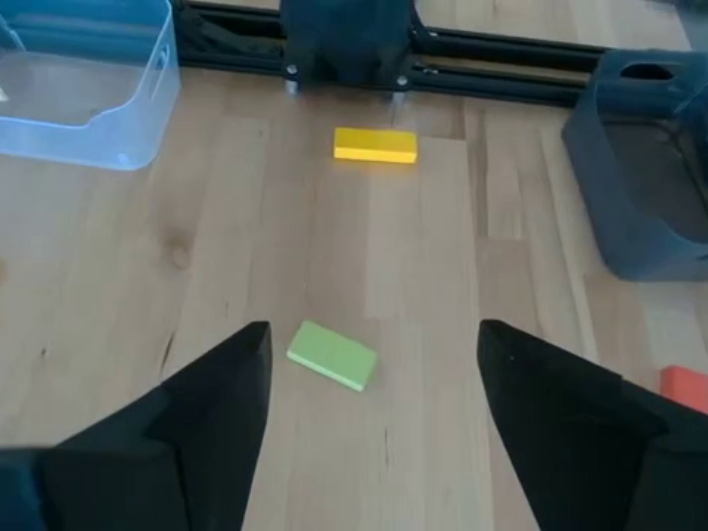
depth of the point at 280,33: 49 cm
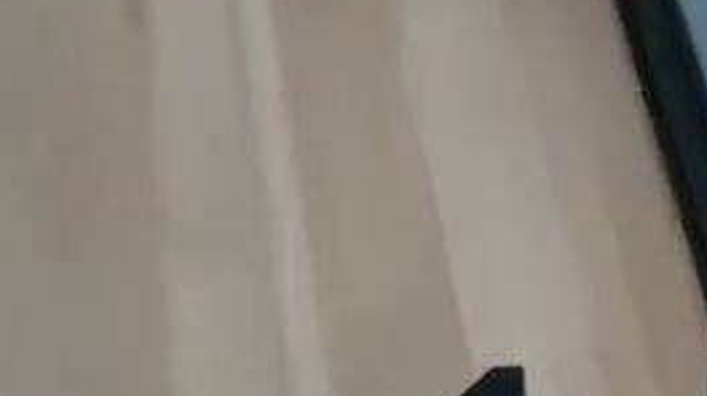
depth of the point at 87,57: 32 cm
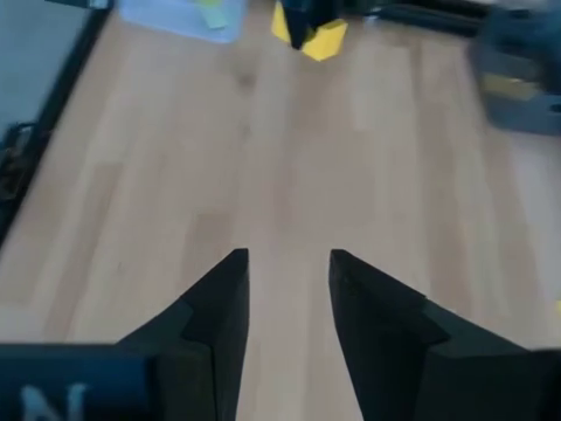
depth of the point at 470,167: 54 cm
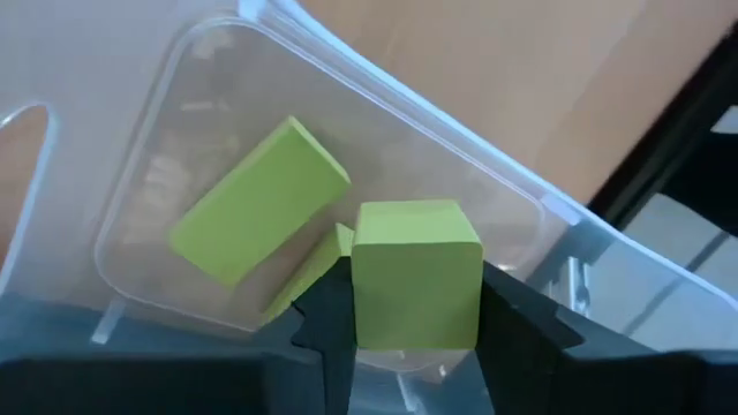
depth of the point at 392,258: 8 cm
